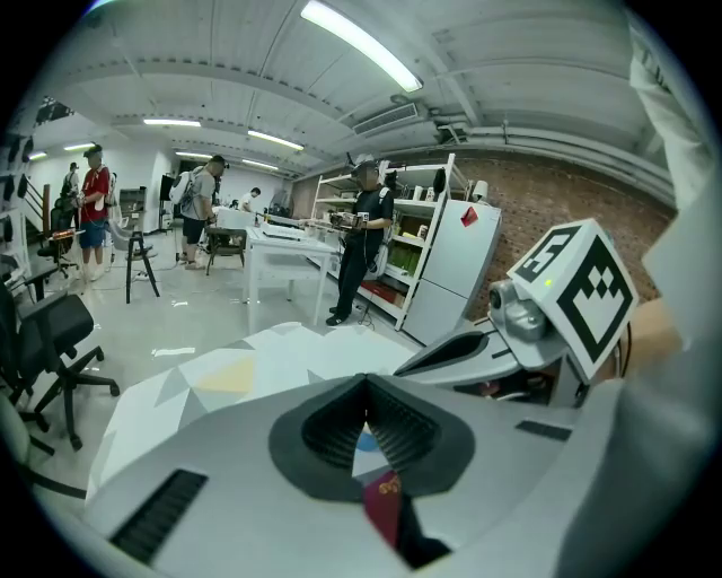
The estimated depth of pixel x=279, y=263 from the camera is 1.24m.
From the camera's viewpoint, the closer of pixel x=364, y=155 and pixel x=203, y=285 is pixel x=203, y=285.
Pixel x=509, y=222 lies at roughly 1.47m from the camera.
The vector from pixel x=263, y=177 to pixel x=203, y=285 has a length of 5.34m.
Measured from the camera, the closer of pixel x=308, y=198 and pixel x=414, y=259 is pixel x=414, y=259.
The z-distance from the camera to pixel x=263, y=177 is 4.93m.
